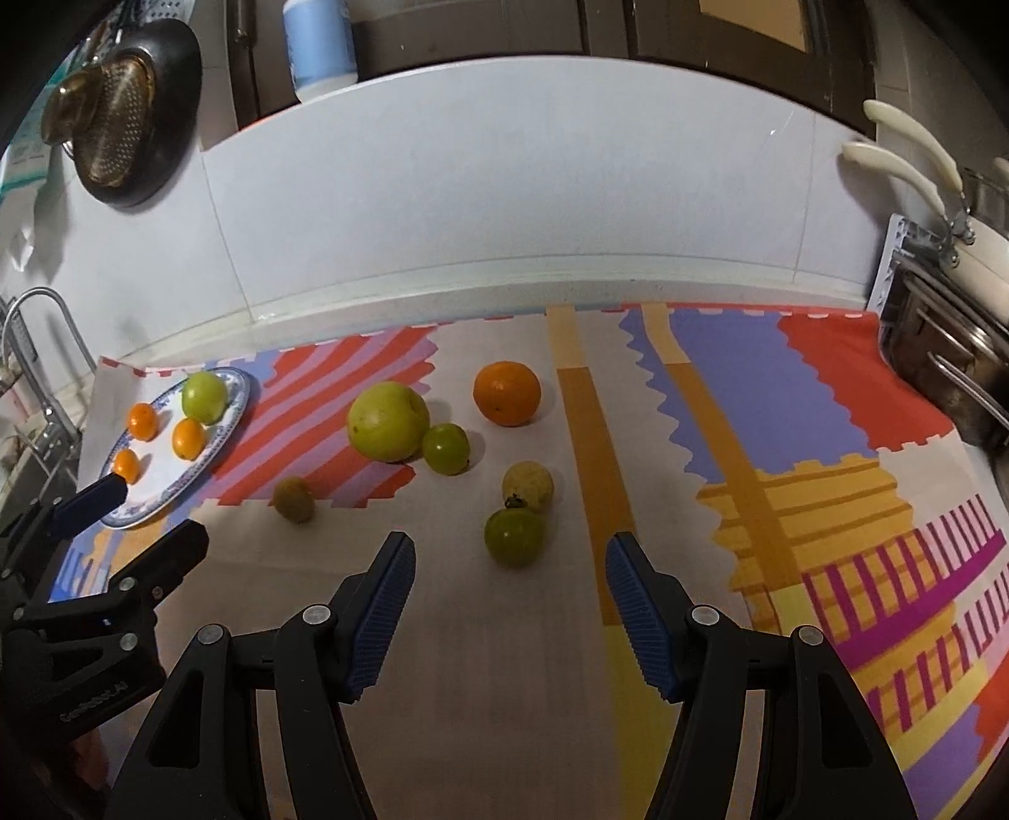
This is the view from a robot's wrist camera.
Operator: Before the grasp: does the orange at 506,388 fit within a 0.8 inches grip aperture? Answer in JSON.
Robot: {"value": false}
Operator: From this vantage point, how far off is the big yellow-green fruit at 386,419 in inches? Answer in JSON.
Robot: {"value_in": 8.3}
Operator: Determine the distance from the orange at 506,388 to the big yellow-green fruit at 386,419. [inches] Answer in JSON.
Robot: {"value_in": 2.8}
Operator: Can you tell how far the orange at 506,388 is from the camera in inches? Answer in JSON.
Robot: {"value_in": 9.1}
